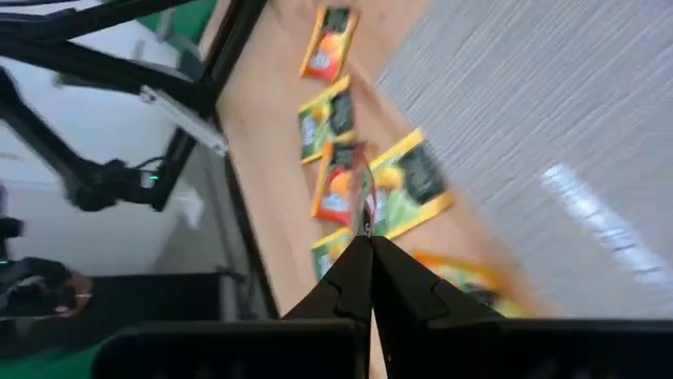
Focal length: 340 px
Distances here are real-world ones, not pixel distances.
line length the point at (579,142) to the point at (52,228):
334.4 cm.
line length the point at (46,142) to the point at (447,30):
70.1 cm.
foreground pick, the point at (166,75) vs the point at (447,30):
The point at (447,30).
